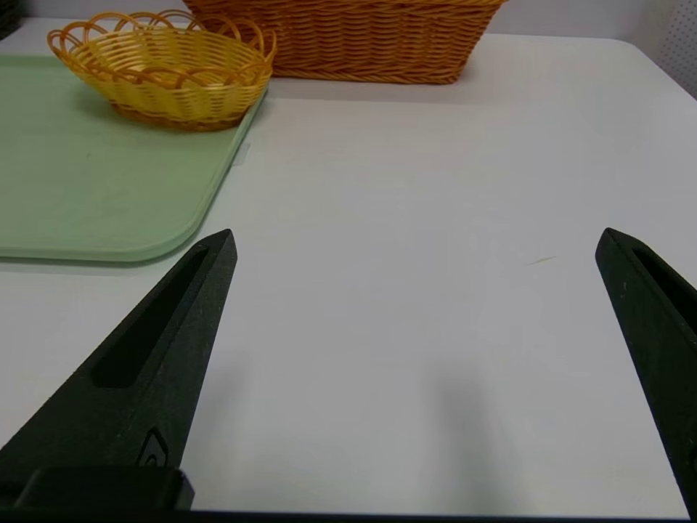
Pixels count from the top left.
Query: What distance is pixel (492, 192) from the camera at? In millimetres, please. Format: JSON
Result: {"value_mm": 311}
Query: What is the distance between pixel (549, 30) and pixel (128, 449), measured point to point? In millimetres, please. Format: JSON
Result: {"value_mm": 634}
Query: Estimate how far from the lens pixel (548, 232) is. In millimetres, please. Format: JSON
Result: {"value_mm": 281}
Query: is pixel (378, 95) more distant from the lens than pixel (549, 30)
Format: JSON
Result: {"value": false}
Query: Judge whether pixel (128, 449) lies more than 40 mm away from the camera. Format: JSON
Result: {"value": true}
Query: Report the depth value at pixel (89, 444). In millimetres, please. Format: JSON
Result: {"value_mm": 64}
